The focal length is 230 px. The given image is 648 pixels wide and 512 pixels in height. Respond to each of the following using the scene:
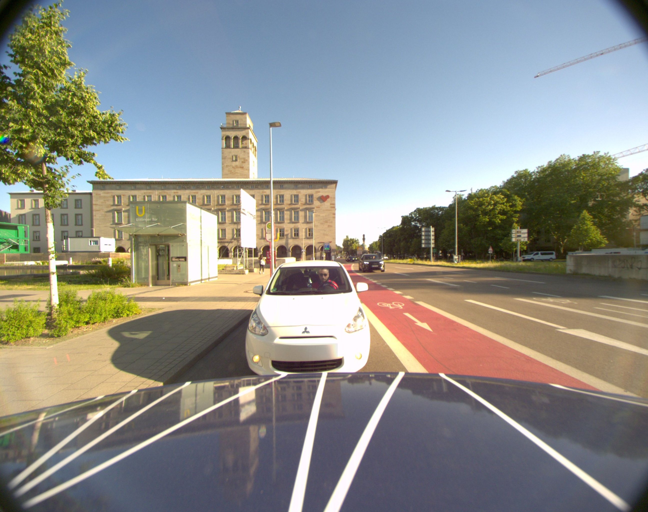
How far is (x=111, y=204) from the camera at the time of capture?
55013mm

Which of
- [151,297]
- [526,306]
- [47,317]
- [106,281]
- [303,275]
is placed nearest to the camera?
[303,275]

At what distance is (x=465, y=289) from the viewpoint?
10.2 m

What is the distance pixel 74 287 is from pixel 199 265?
19.1ft

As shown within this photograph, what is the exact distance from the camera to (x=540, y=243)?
74.2 m

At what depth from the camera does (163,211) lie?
11.2 metres

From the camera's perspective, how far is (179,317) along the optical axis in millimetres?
6132

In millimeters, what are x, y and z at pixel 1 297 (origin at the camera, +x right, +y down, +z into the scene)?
(-12347, 1467, 8669)

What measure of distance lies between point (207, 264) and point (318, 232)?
143ft

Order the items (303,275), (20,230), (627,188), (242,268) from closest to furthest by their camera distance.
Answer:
(303,275)
(242,268)
(20,230)
(627,188)

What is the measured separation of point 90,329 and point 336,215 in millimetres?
53356

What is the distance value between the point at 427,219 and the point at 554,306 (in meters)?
73.7

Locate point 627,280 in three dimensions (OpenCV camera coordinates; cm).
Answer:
(1327, 98, 998)

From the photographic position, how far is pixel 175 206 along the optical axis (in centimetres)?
1126

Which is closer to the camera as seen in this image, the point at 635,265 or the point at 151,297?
the point at 151,297

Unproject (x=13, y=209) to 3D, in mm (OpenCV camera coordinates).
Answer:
(-79303, -12412, 57831)

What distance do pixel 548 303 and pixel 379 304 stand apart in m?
5.05

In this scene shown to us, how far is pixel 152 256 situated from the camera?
1156cm

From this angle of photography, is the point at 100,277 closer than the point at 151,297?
No

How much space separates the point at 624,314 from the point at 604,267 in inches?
318

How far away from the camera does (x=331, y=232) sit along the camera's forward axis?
56106 mm

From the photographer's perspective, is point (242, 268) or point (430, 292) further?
point (242, 268)

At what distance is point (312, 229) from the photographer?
60.8 metres
